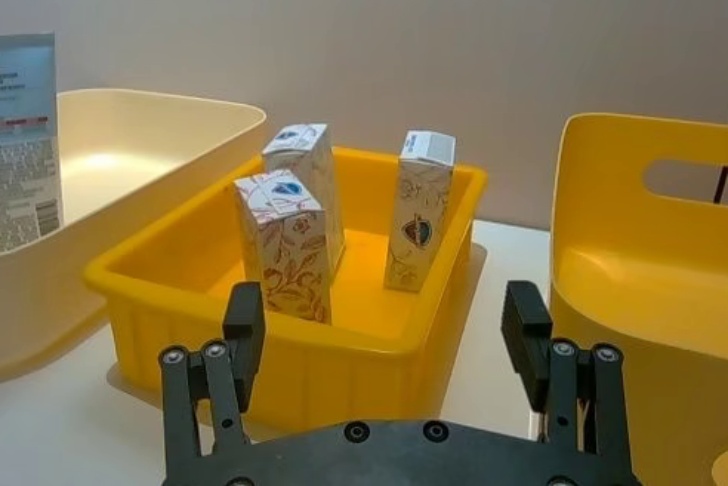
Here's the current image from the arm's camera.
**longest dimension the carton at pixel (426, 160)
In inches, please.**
4.4

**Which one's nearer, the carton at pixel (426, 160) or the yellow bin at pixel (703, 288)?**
carton

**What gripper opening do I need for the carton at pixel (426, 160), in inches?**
1.3

